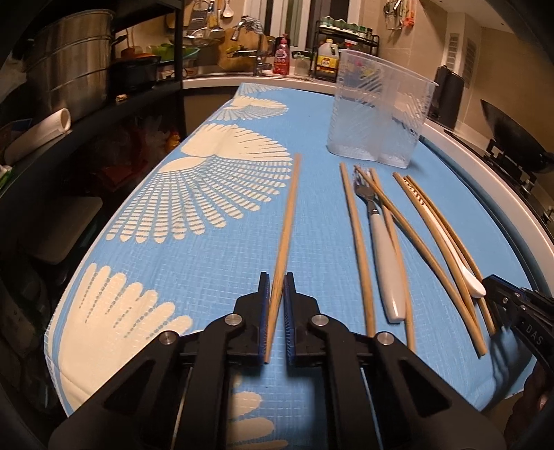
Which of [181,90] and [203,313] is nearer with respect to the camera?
[203,313]

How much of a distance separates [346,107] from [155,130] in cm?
86.7

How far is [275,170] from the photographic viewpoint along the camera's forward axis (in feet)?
0.77

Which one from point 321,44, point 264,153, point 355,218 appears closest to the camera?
point 355,218

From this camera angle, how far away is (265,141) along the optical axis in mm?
294

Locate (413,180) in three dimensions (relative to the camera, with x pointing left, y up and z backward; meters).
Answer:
(-0.192, 0.063, -0.254)

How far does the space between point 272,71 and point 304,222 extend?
1.33 meters

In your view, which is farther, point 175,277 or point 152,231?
point 152,231

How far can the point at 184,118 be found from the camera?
0.79m

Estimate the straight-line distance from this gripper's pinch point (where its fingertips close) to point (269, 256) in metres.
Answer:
0.02

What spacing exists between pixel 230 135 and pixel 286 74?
44.18 inches

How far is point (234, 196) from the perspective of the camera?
0.626 ft

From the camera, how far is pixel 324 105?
1.742ft

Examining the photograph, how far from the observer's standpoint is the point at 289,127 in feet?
1.16

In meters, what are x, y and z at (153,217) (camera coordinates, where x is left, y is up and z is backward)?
(0.103, 0.007, -0.157)

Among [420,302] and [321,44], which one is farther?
[321,44]

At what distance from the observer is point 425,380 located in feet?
0.13

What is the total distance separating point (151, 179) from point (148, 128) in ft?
2.57

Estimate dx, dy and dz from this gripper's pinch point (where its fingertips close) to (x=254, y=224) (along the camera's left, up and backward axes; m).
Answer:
(0.018, 0.036, -0.037)

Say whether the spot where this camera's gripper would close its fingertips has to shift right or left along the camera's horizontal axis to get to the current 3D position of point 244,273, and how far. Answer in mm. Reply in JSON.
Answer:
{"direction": "left", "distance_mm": 21}

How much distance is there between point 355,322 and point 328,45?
1367mm

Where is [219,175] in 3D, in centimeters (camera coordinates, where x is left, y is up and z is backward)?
(6.1, 5.2, -21.4)

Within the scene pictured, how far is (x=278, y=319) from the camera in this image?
0.353ft

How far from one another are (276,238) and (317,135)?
0.823 ft

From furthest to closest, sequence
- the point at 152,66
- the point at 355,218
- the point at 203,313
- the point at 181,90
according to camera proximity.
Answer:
1. the point at 181,90
2. the point at 152,66
3. the point at 355,218
4. the point at 203,313

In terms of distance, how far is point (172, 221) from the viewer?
157 mm

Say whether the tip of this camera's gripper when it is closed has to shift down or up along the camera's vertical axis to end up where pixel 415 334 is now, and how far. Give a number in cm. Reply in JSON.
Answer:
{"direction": "down", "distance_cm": 3.5}
